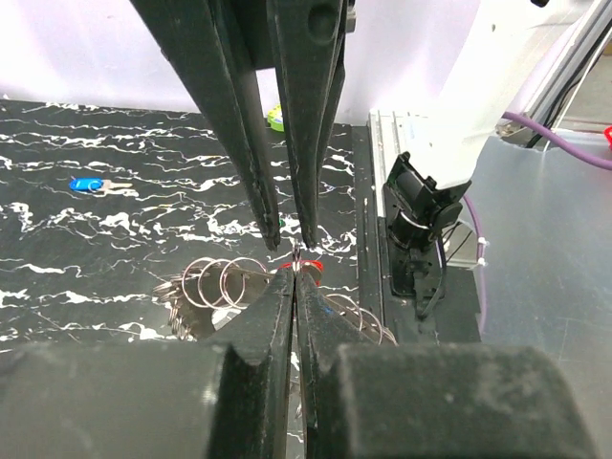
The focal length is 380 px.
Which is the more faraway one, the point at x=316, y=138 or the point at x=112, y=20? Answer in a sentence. Of the pair the point at x=316, y=138 and the point at x=112, y=20, the one farther out is the point at x=112, y=20.
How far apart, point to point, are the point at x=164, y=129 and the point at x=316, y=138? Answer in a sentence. The distance from the point at x=164, y=129 to the point at x=316, y=138 is 0.616 m.
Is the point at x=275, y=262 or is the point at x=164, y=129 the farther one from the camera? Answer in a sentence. In this photo, of the point at x=275, y=262 and the point at x=164, y=129, the more distant one is the point at x=164, y=129.
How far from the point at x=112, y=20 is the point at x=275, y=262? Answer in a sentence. Going straight from the point at x=275, y=262 to the point at x=112, y=20 covers 0.476 m.
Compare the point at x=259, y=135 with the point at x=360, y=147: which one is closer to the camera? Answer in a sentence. When the point at x=259, y=135 and the point at x=360, y=147 are compared by distance to the camera, the closer is the point at x=259, y=135.
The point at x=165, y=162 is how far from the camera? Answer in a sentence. From where the picture was taken, the point at x=165, y=162 is about 0.616 m away.
